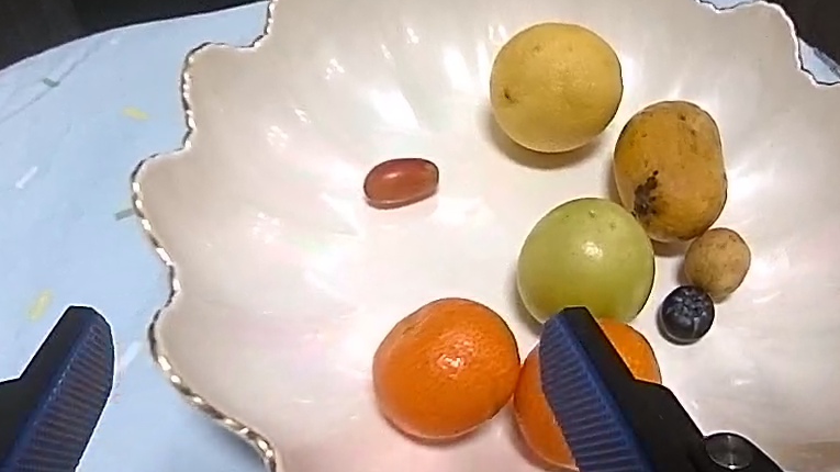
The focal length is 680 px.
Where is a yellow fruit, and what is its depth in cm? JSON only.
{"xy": [556, 78], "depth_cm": 25.1}
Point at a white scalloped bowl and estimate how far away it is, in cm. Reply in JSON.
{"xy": [288, 276], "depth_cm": 24.0}
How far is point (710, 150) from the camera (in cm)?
23.6
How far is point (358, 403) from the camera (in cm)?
20.5
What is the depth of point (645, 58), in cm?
29.0
